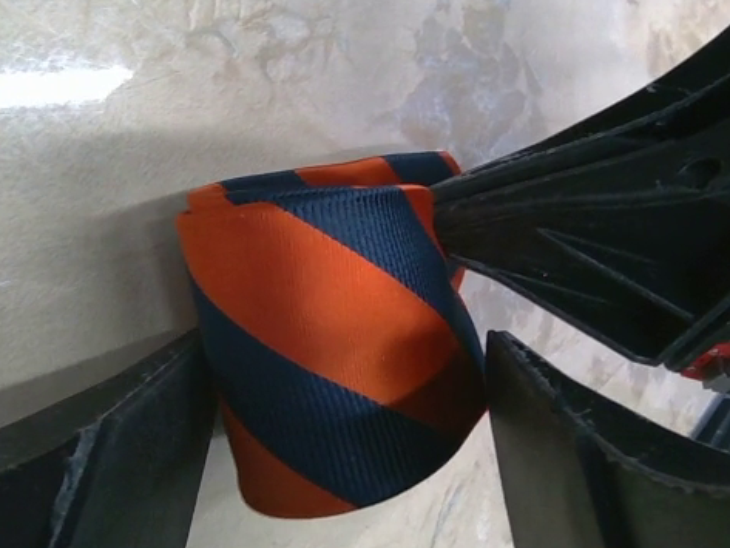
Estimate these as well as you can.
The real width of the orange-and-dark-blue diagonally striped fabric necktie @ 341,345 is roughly fifty-eight millimetres.
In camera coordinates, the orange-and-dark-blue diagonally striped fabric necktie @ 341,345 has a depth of one hundred sixteen millimetres.
